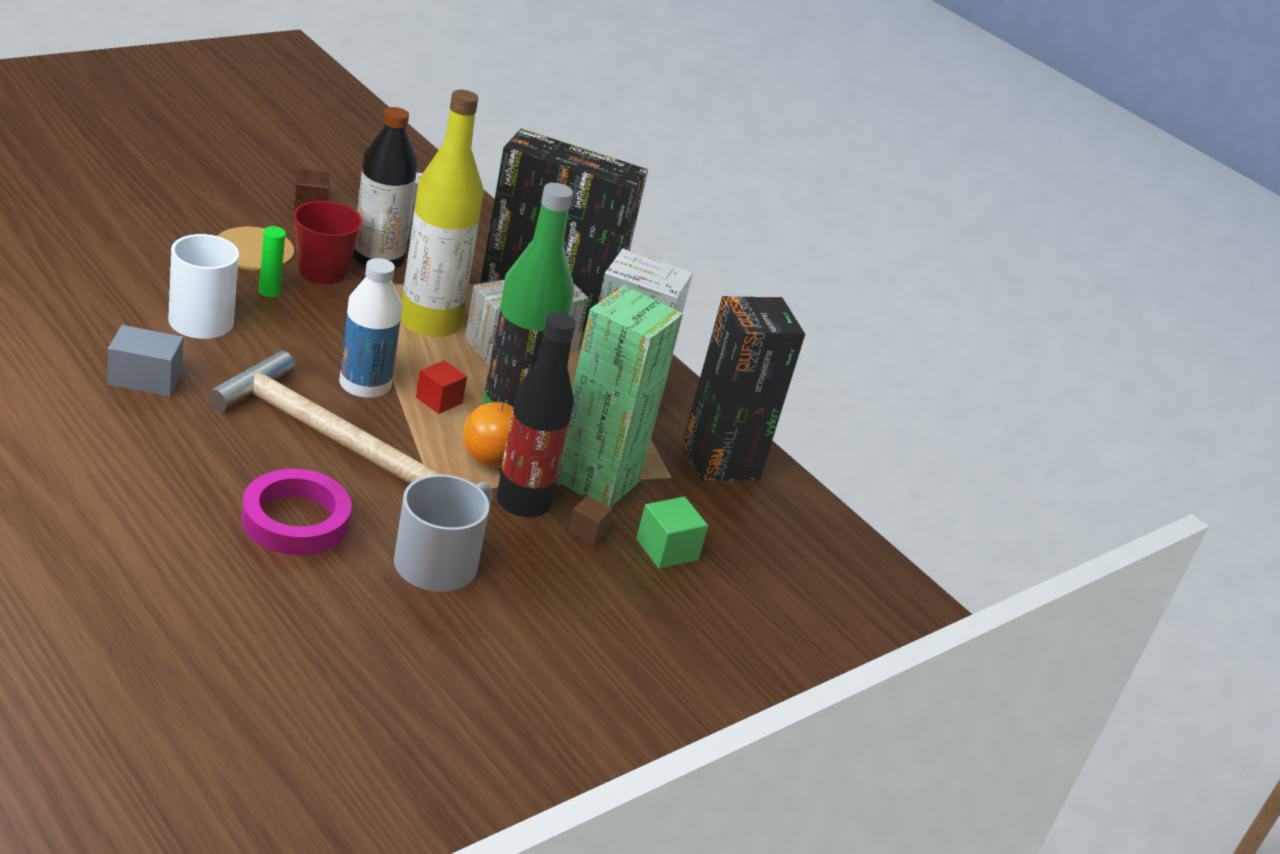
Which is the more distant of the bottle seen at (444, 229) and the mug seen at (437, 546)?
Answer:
the bottle
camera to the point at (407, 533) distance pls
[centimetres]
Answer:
160 cm
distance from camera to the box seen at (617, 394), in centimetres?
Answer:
171 cm
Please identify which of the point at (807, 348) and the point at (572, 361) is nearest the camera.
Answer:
the point at (572, 361)
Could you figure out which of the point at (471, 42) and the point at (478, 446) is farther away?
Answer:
the point at (471, 42)
